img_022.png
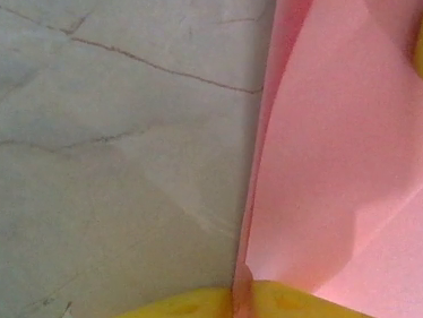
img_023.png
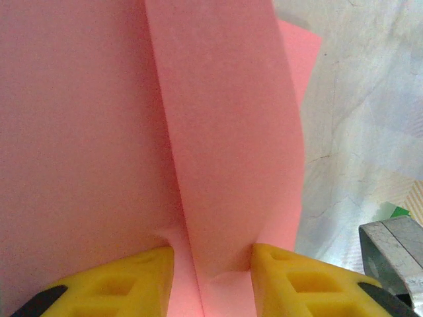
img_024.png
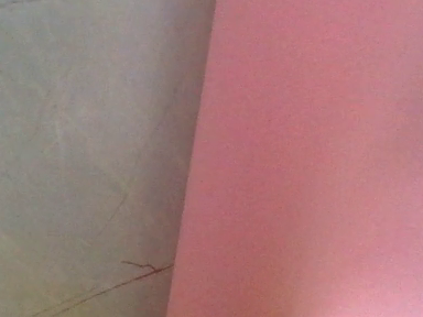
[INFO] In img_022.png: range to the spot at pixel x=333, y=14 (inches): 3.0
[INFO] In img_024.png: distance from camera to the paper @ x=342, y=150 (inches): 3.6
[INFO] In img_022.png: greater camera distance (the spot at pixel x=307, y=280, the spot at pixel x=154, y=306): spot at pixel x=307, y=280
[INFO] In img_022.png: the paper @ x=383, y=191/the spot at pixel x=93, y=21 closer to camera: spot at pixel x=93, y=21
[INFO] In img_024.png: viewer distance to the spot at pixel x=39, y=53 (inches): 2.6
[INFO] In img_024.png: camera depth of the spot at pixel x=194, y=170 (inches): 3.2
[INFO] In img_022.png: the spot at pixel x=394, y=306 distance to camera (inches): 4.5
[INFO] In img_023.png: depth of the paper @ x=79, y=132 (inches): 2.2
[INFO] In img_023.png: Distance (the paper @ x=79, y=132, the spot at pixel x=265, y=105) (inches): 2.2
